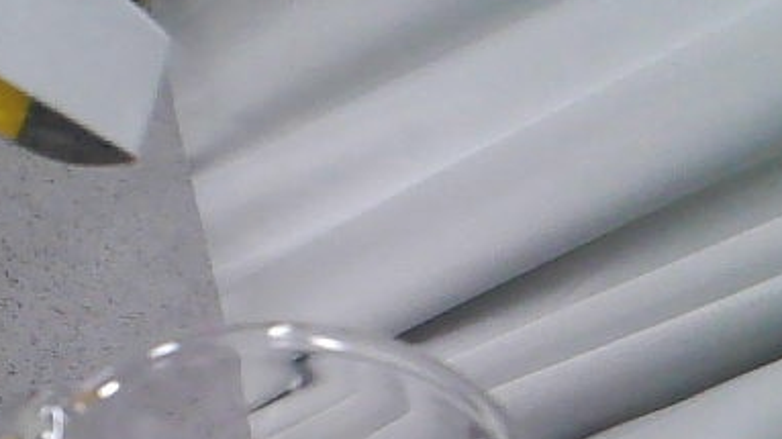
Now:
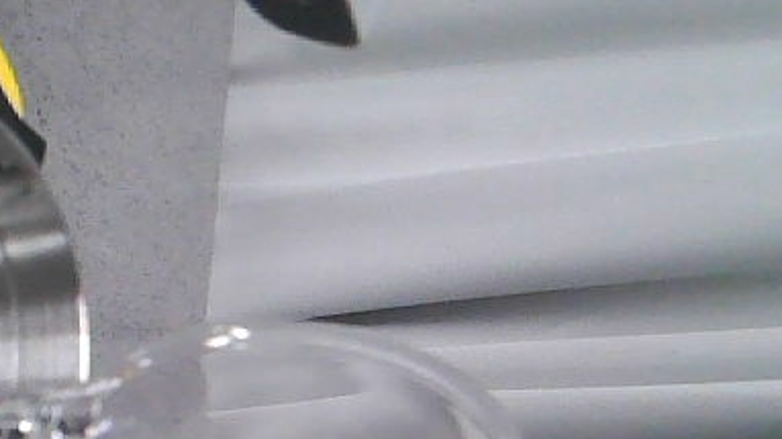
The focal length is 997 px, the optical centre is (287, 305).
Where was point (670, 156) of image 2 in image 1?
[619, 90]
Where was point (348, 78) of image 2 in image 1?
[299, 128]
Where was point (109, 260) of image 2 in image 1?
hidden
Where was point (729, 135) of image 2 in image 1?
[669, 50]
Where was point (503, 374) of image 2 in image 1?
[535, 355]
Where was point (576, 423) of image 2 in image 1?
[621, 377]
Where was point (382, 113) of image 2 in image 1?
[340, 148]
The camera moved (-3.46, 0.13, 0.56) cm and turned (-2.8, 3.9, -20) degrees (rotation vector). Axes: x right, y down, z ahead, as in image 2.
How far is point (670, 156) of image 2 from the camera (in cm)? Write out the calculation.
In image 1: (619, 90)
Lens distortion: small
Corrected for the turn = (619, 90) rotated by (2.8, -3.9, 20) degrees = (610, 159)
Shift in x = 610 − 670 = -60 px
Pixels from centre = 610 − 287 = 323 px
Depth = (focal length × move right − pixels from centre × move ahead) ÷ shift = (997 × (-3.46) − 323 × 0.56) ÷ (-60) = (-3449.62 − 180.88) ÷ (-60) = -3630.5 ÷ (-60) = 60.5 cm
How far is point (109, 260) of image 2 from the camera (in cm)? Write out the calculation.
In image 1: hidden, so can't triangulate
Depth ≈ 52.5 cm
